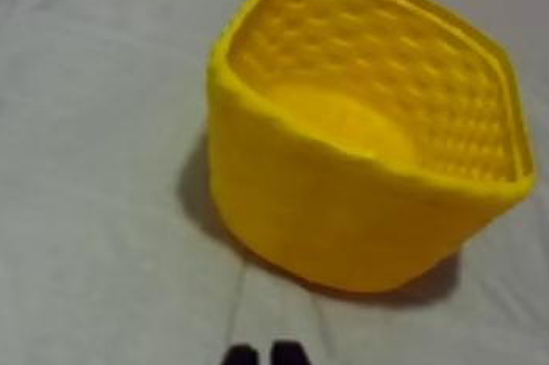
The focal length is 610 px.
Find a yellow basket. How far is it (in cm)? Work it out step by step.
Location: (341, 216)
Opposite edges: (210, 55), (500, 214)
Apparent size = √((500 − 210)² + (214 − 55)²) = 331 px
Actual size ≈ 16.1 cm
Distance from the camera = focal length × actual size / apparent size = 610 × 16.1 / 331 = 29.7 cm
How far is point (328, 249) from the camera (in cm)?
31.3
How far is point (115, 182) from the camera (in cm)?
35.2
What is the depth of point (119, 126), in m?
0.386
